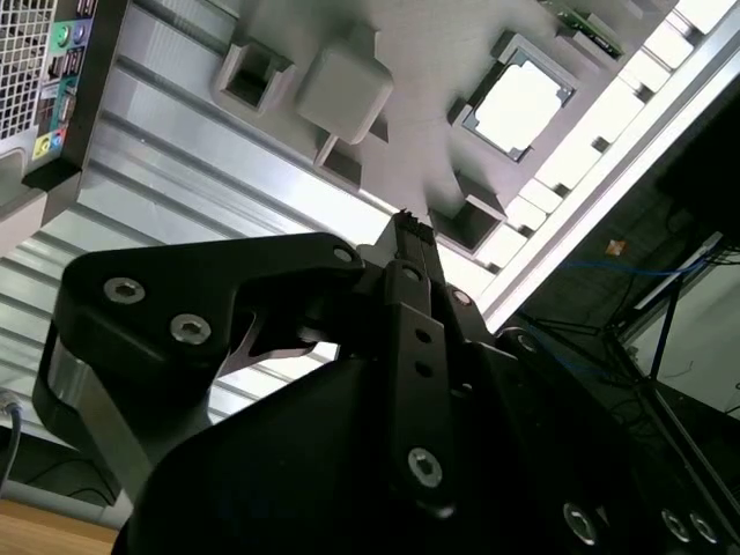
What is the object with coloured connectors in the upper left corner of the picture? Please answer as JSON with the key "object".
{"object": "part of a desktop computer case with rear ports"}
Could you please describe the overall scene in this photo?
A black robotic gripper reaches over a grey plate with several raised holders and recesses, set on a ribbed metallic surface. Part of a computer case with colourful ports shows at the upper left. The right side is darker, with cables and a dark frame in the background.
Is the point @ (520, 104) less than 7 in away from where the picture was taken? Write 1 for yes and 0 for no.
0
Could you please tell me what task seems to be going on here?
Possibly robotic handling of computer parts
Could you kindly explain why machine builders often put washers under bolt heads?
Washers spread the bolt's clamping load over a wider area and help protect the surface beneath.
